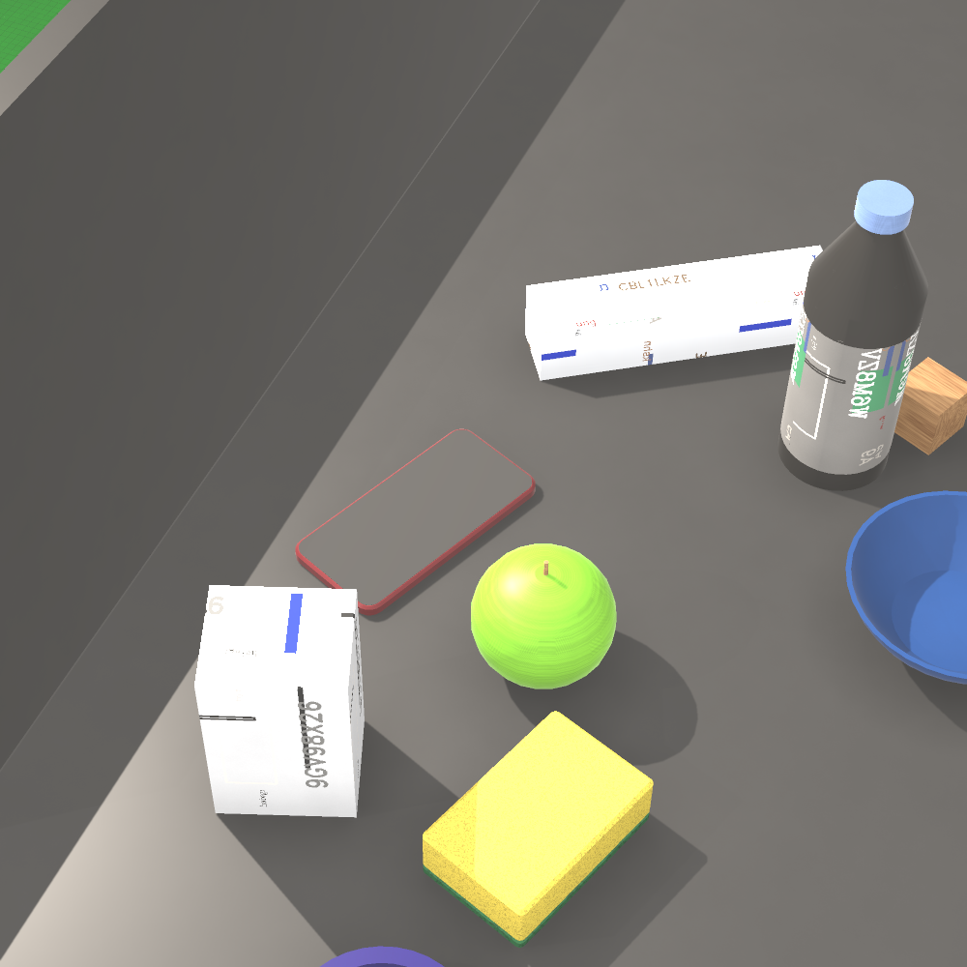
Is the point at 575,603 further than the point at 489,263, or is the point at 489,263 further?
the point at 489,263

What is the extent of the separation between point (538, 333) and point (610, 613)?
0.781ft

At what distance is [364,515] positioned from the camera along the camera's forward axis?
117.6 cm

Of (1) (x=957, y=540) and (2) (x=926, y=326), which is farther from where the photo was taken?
(2) (x=926, y=326)

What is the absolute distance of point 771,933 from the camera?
1007mm

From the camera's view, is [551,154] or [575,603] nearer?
[575,603]

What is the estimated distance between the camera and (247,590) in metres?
1.002

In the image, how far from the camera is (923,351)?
4.212 ft

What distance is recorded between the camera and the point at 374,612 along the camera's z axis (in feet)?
3.724

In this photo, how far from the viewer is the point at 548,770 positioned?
1029mm

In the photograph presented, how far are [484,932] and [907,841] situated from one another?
0.745 feet

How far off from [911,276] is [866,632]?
0.664 ft

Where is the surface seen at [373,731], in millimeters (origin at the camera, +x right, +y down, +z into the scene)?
(-60, 135, 1085)

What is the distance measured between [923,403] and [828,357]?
106mm

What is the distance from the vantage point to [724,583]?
1156mm

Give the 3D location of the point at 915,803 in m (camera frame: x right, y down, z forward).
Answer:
(0.229, 0.169, 1.059)

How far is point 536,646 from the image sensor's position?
1056 mm
